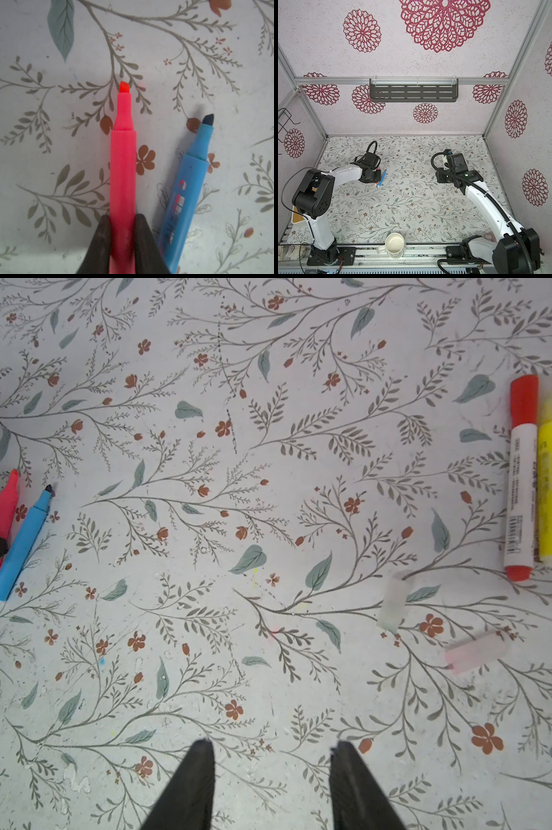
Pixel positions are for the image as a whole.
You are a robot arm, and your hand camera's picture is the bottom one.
How much approach distance remains between the fingertips and the pinkish cap @ (476, 653) (millimetres)? Number only.

117

If you want to line up with the pinkish cap @ (476, 653), is it a left or a right move?

right

